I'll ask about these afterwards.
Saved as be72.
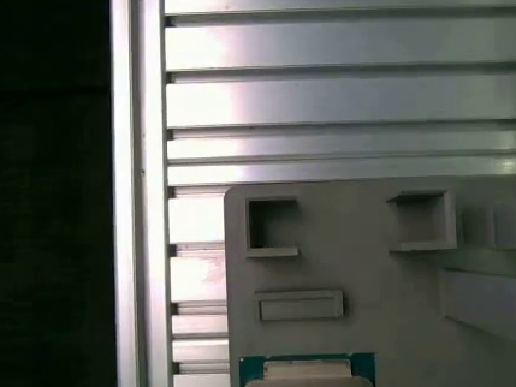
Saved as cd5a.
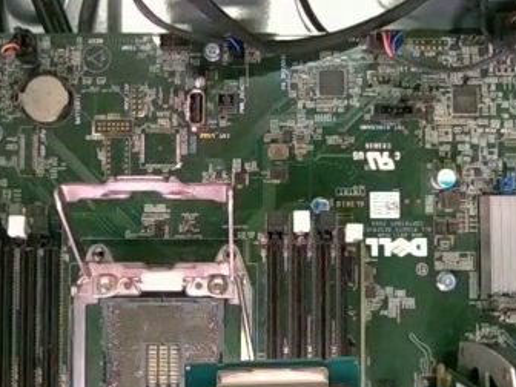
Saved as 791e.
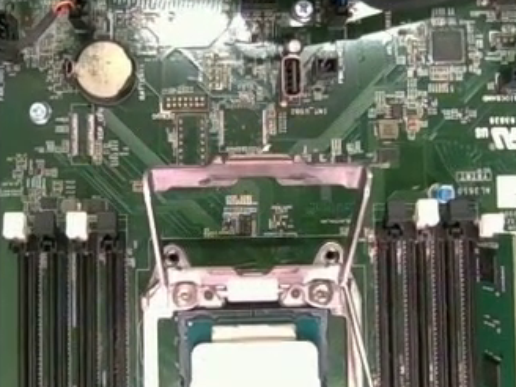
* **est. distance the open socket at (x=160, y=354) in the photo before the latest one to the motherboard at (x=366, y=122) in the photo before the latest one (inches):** 5.2
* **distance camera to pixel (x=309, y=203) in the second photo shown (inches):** 10.4
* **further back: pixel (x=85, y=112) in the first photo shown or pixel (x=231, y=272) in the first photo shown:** pixel (x=85, y=112) in the first photo shown
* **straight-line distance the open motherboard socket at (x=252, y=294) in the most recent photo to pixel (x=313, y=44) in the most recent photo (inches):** 3.6
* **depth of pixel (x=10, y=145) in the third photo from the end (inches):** 47.7
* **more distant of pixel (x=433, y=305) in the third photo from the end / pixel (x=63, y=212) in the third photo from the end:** pixel (x=63, y=212) in the third photo from the end
